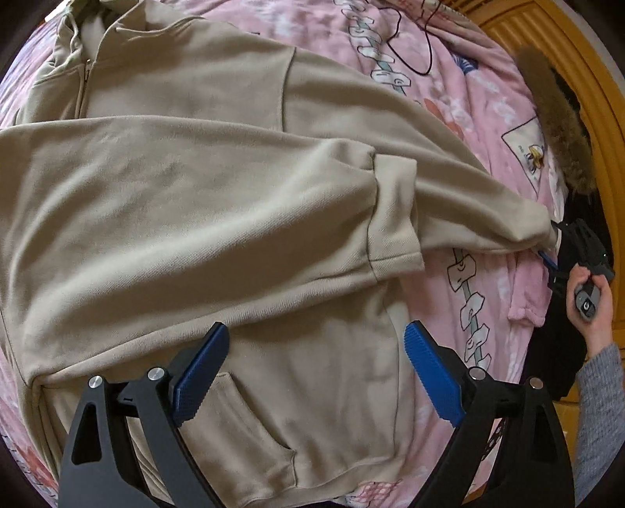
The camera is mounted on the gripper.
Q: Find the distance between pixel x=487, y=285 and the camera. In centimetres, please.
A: 34.0 cm
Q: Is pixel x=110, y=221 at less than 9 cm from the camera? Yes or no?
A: No
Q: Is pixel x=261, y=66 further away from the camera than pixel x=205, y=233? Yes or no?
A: Yes
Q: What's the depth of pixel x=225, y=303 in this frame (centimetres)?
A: 19.7 cm
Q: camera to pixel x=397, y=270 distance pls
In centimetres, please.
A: 21.0 cm
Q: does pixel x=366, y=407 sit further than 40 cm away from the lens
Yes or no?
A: No
